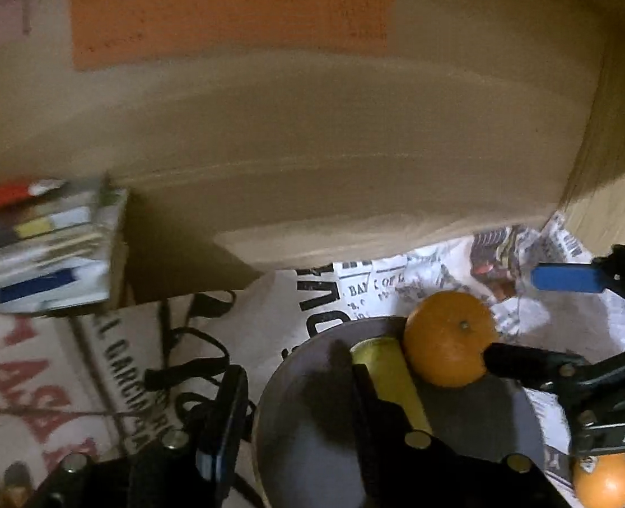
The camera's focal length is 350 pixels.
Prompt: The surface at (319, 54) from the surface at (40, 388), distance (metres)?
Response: 0.250 metres

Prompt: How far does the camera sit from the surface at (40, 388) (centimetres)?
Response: 11.4 centimetres

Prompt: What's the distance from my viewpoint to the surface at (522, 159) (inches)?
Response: 12.6 inches

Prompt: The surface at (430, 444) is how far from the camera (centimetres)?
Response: 7.1 centimetres

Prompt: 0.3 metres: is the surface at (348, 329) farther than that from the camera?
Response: No

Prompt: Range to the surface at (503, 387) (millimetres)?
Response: 213 millimetres

